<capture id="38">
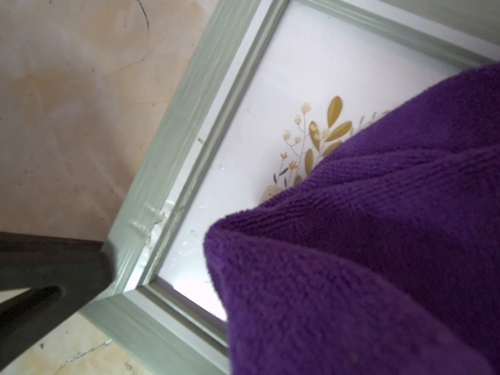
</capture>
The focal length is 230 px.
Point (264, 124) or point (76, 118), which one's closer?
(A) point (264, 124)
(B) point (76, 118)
A

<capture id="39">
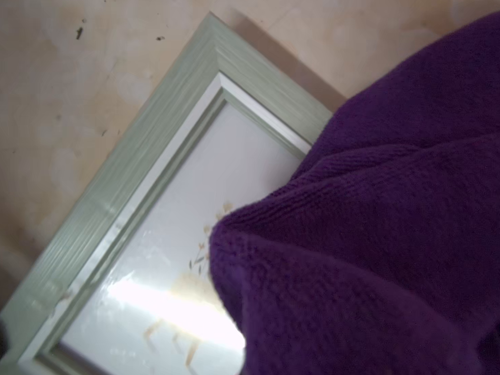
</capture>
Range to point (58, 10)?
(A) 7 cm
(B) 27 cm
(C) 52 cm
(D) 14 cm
D

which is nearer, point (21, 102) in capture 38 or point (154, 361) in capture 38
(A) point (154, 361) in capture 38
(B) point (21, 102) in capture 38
A

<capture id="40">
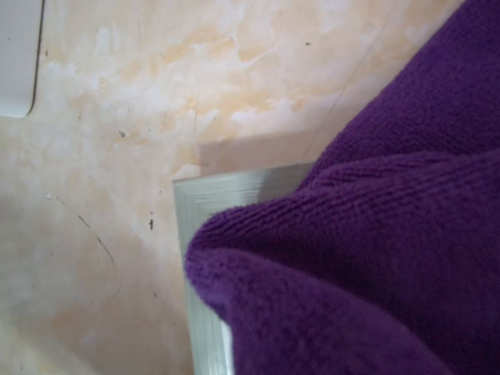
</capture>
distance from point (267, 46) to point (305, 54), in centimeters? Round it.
2 cm

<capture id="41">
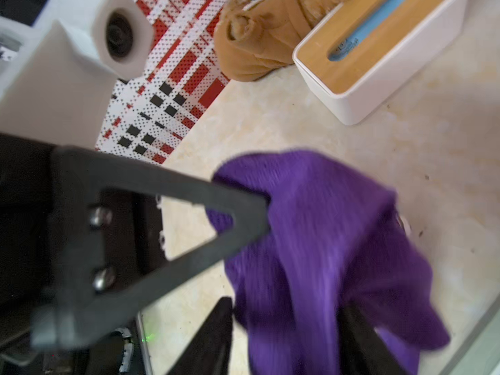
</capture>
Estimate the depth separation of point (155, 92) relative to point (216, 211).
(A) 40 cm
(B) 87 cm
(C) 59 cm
A

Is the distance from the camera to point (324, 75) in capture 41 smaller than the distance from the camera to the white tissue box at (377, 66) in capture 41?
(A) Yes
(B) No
B

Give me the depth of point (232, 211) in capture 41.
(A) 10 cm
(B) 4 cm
A

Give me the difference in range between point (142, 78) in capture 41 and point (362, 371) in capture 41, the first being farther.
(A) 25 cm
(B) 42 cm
B

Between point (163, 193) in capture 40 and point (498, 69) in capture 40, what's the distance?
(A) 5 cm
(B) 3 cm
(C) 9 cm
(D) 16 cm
D

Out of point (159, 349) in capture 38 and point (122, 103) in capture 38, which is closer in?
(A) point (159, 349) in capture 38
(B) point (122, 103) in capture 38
A

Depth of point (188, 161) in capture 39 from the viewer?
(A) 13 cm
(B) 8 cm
A

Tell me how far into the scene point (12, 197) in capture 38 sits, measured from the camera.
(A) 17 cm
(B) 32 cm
A

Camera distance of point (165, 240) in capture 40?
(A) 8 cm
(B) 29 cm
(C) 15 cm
C

